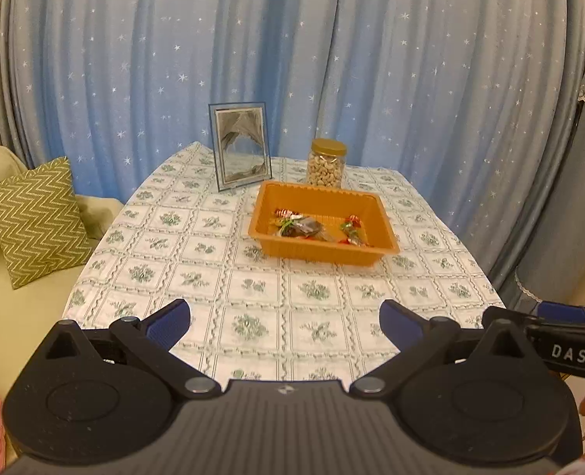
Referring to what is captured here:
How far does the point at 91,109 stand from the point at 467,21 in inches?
59.71

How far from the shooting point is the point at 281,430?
0.047 meters

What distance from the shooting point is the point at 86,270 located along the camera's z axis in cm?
43.5

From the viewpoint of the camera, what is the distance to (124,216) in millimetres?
581

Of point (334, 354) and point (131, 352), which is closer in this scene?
point (131, 352)

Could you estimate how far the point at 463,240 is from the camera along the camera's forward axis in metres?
1.382

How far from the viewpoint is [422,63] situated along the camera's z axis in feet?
2.606

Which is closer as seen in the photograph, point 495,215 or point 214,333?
point 214,333

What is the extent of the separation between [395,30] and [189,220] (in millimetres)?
893

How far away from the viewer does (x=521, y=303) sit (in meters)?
1.110

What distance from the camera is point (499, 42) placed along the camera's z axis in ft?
2.325

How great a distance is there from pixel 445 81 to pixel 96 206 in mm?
1431

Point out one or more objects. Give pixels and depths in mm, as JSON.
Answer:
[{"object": "table", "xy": [214, 280], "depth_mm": 471}, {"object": "orange tray", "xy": [384, 222], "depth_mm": 569}, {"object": "green zigzag cushion", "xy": [35, 215], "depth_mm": 697}]

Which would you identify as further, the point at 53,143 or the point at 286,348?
the point at 53,143

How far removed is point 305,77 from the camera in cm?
82.2

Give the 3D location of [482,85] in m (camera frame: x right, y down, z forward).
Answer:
(0.732, -0.573, 0.815)

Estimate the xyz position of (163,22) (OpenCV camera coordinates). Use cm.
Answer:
(-42.8, -71.8, 69.5)

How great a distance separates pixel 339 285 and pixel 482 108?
0.944 m
